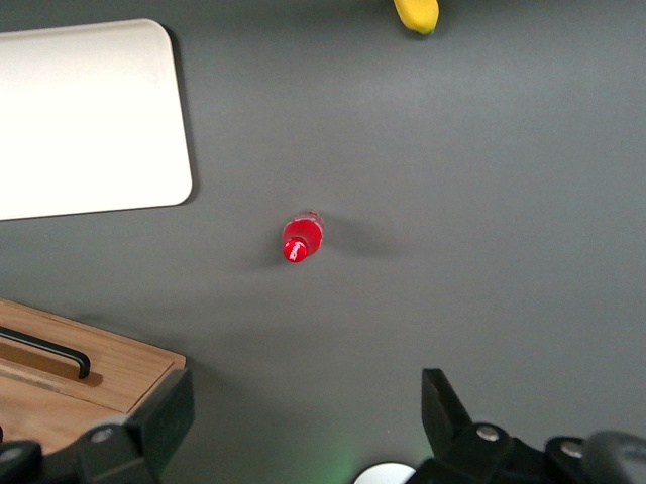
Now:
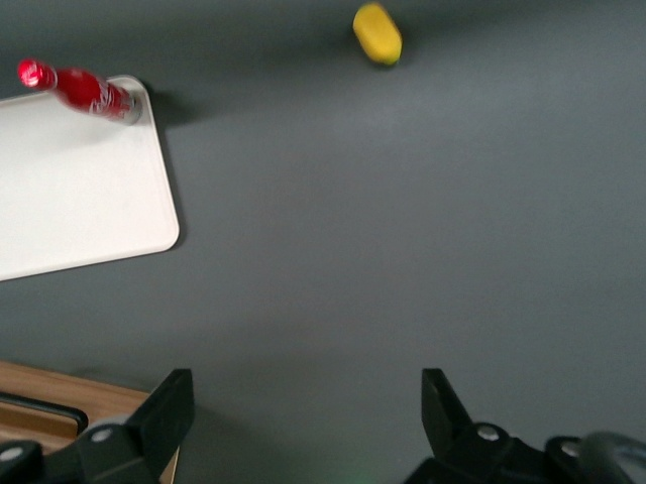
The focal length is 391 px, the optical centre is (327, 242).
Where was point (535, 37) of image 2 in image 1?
[577, 20]
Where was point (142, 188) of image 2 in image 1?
[158, 138]
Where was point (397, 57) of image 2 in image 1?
[432, 27]
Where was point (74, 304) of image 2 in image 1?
[80, 249]
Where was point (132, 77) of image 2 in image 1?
[155, 22]
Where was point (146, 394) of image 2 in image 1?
[146, 345]
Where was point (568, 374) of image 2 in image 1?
[562, 364]
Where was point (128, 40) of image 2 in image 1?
out of view
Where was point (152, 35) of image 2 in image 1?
out of view
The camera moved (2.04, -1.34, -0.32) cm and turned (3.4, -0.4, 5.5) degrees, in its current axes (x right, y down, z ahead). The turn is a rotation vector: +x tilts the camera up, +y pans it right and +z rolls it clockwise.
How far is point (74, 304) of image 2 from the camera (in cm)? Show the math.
Same point in image 1: (80, 249)
Lens distortion: small
Corrected for the turn = (80, 249) rotated by (-3.4, 0.4, -5.5) degrees = (86, 296)
Disparity in x = 86 - 74 = 12 px
Pixels from centre = 86 - 327 = -241 px
Depth = (focal length * move right - pixels from centre * move ahead) / disparity = (391 * 2.04 - (-241) * (-0.32)) / 12 = (797.64 - 77.12) / 12 = 720.52 / 12 = 60.0 cm
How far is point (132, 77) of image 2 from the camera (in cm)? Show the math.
Same point in image 1: (155, 22)
Lens distortion: small
Corrected for the turn = (155, 22) rotated by (-3.4, 0.4, -5.5) degrees = (145, 69)
Disparity in x = 145 - 132 = 13 px
Pixels from centre = 145 - 327 = -182 px
Depth = (focal length * move right - pixels from centre * move ahead) / disparity = (391 * 2.04 - (-182) * (-0.32)) / 13 = (797.64 - 58.24) / 13 = 739.4 / 13 = 56.9 cm
